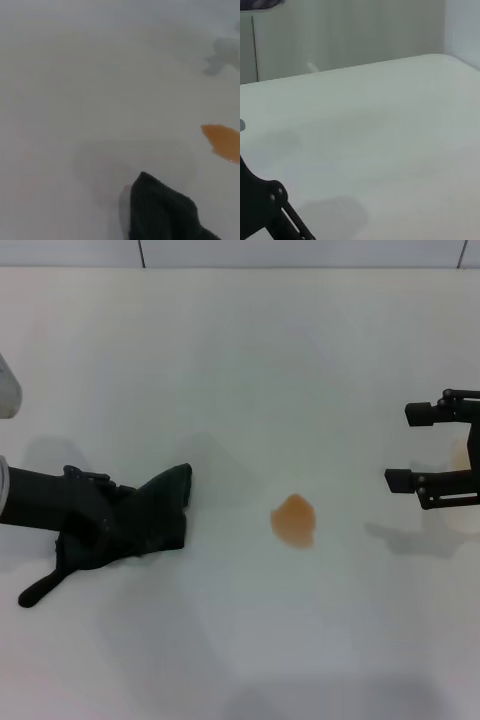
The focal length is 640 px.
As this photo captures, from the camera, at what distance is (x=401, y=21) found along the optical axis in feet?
4.03

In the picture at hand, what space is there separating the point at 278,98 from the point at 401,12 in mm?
536

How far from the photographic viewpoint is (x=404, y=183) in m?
0.58

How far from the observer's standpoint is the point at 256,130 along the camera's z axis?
2.211 feet

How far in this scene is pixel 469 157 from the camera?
2.074 feet

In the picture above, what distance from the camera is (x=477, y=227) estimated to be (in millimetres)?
527

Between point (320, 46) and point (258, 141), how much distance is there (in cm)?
97.1

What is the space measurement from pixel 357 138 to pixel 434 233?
17.0 cm

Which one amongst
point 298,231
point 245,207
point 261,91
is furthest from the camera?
point 261,91

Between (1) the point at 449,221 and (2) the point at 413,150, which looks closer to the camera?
(1) the point at 449,221

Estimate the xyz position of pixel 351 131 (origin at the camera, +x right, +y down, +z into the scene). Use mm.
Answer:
(-9, 12, 676)

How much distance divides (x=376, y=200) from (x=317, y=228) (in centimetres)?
6.5

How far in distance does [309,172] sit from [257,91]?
7.94 inches

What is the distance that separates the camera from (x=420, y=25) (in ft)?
3.86

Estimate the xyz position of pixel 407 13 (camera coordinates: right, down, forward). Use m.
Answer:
(0.090, -0.202, 1.203)

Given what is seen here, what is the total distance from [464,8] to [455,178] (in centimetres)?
31.2

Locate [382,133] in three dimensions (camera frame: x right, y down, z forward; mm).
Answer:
(24, 14, 675)

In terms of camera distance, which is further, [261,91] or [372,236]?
[261,91]

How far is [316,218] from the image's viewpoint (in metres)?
0.53

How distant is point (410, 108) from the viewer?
0.73 meters

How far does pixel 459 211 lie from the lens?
0.55 metres

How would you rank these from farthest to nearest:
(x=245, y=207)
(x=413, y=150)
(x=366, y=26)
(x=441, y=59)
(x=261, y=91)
(x=366, y=26) → (x=441, y=59) → (x=261, y=91) → (x=413, y=150) → (x=245, y=207)

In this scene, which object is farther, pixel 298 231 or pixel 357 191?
pixel 357 191
